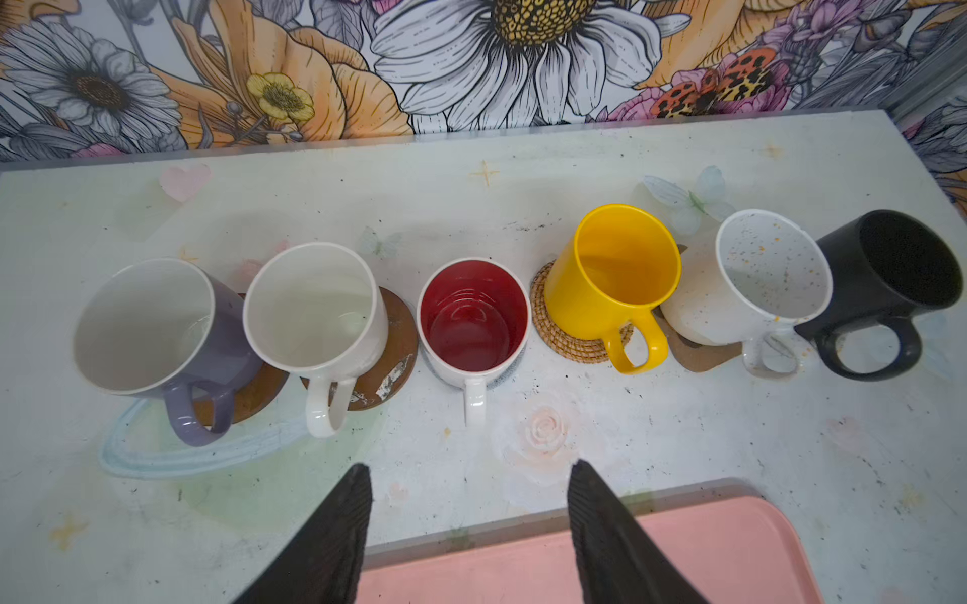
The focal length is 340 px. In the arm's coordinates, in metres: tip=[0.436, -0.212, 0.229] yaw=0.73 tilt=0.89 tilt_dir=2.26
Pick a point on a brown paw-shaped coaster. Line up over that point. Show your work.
Brown paw-shaped coaster: at (695, 355)
Where the gripper would land: (455, 464)
Offset right in the image ≈ 0.233 m
Offset up in the image ≈ 0.088 m
Image right, in the arm's axes = (cos(yaw), sin(yaw)) = (cos(0.73), sin(0.73)) = (0.745, 0.667)
Image up, in the arm's axes = (-sin(yaw), cos(yaw)) = (-0.667, 0.745)
Move = offset right × image right + offset up × image up = 0.233 × (0.745, 0.667) + 0.088 × (-0.667, 0.745) = (0.115, 0.221) m
Target = tip + move = (0.436, -0.212) + (0.115, 0.221) = (0.551, 0.009) m
Length of the move = √(0.115² + 0.221²) = 0.249 m
Lined up already (within 0.02 m)? 0.249 ≥ 0.02, so no
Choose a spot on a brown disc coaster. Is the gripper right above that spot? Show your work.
Brown disc coaster: at (256, 386)
Where the gripper would land: (455, 464)
Offset right in the image ≈ -0.172 m
Offset up in the image ≈ 0.058 m
Image right, in the arm's axes = (cos(yaw), sin(yaw)) = (cos(0.73), sin(0.73)) = (0.745, 0.667)
Image up, in the arm's axes = (-sin(yaw), cos(yaw)) = (-0.667, 0.745)
Move = offset right × image right + offset up × image up = -0.172 × (0.745, 0.667) + 0.058 × (-0.667, 0.745) = (-0.167, -0.072) m
Target = tip + move = (0.436, -0.212) + (-0.167, -0.072) = (0.269, -0.284) m
Length of the move = √((-0.167)² + (-0.072)²) = 0.182 m
Lined up (within 0.02 m)? 0.182 ≥ 0.02, so no
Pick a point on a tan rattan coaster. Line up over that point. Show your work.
Tan rattan coaster: at (563, 340)
Where the gripper would land: (455, 464)
Offset right in the image ≈ 0.104 m
Offset up in the image ≈ 0.101 m
Image right, in the arm's axes = (cos(yaw), sin(yaw)) = (cos(0.73), sin(0.73)) = (0.745, 0.667)
Image up, in the arm's axes = (-sin(yaw), cos(yaw)) = (-0.667, 0.745)
Move = offset right × image right + offset up × image up = 0.104 × (0.745, 0.667) + 0.101 × (-0.667, 0.745) = (0.010, 0.145) m
Target = tip + move = (0.436, -0.212) + (0.010, 0.145) = (0.446, -0.067) m
Length of the move = √(0.010² + 0.145²) = 0.145 m
Lined up already (within 0.02 m)? 0.145 ≥ 0.02, so no
